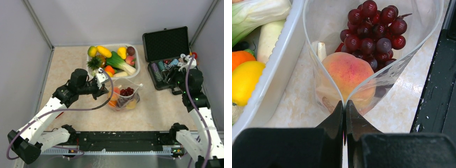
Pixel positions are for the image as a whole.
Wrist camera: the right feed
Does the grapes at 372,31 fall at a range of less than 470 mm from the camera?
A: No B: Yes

B

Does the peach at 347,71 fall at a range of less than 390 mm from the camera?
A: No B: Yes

B

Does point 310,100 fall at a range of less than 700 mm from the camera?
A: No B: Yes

B

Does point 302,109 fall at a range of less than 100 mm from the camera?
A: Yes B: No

B

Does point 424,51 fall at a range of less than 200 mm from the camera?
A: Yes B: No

B

